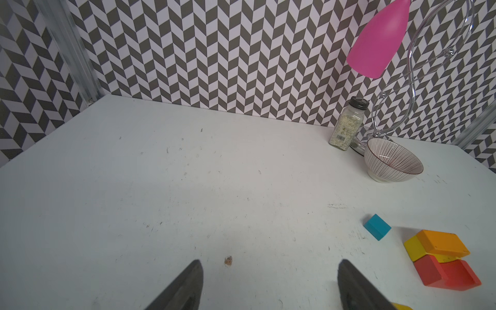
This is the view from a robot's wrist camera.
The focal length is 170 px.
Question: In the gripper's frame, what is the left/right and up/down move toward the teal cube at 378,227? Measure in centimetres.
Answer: 18.0 right, 11.6 down

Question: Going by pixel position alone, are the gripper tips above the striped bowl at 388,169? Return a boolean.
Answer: False

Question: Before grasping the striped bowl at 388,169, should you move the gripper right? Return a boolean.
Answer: True

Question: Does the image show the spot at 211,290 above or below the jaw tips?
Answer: Below

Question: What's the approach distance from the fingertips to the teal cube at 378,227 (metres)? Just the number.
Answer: 0.151

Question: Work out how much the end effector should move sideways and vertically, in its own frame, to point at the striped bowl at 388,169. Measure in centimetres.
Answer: 23.9 right, 6.3 down

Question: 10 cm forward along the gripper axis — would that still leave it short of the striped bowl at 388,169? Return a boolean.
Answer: True

